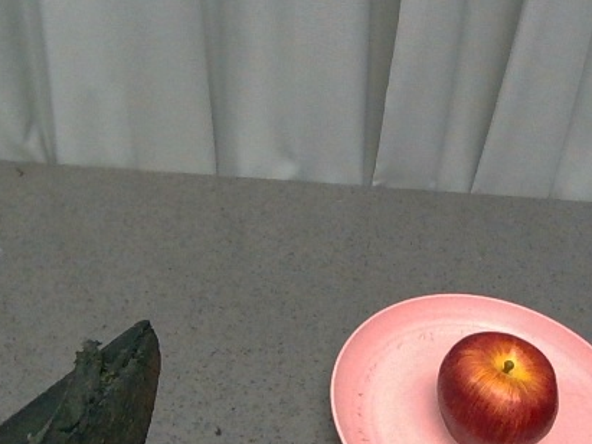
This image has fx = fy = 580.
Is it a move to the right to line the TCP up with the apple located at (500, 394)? yes
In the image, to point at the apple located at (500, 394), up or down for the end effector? down
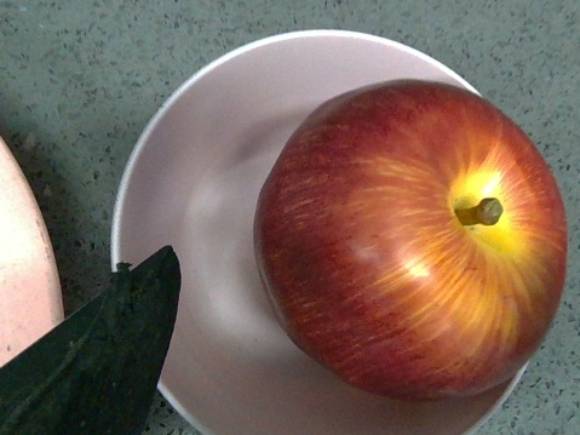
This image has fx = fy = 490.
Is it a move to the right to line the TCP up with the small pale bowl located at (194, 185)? no
